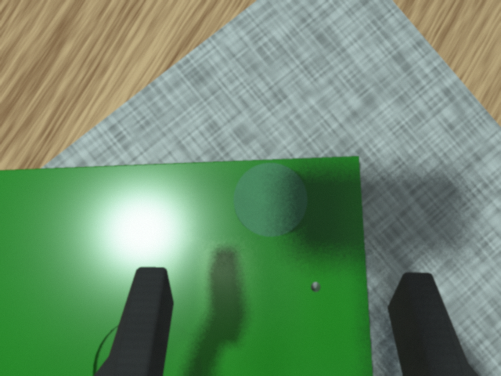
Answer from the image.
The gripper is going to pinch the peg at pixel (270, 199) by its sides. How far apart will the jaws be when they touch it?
3 cm.
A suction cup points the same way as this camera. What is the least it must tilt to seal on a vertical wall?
85°.
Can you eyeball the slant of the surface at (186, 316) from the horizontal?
0°.
